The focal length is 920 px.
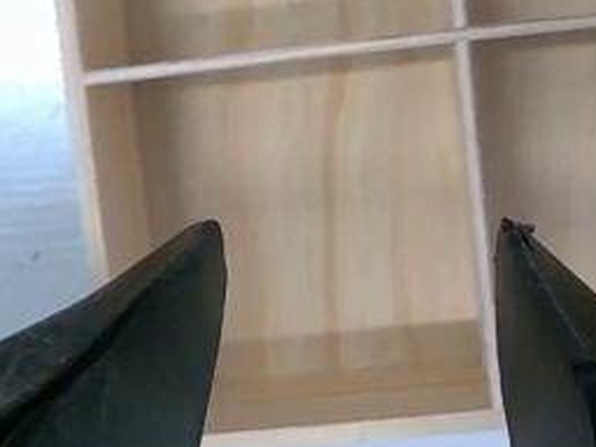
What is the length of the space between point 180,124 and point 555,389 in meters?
0.229

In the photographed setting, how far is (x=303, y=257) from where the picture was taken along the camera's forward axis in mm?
310

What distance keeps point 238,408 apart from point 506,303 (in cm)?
17.4

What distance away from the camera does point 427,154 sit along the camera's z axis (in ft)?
0.980

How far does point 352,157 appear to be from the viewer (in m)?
0.302

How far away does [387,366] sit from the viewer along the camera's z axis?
310 millimetres

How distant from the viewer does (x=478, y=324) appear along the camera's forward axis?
306 millimetres

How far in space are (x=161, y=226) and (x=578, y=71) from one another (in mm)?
147

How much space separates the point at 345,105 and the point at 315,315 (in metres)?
0.071

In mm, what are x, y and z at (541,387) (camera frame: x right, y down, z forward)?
(27, 18, 101)

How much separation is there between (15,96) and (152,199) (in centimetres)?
5.8

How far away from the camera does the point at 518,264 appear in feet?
0.410

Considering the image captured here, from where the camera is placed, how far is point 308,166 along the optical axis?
30.4cm

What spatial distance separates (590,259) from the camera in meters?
0.298

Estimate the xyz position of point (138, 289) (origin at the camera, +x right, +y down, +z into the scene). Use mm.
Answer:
(-19, 8, 116)

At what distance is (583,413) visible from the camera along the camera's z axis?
7.9 centimetres

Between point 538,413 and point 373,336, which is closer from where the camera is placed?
point 538,413

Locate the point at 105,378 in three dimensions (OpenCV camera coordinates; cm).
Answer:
(-1.9, 1.5, 9.5)

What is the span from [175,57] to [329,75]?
51mm
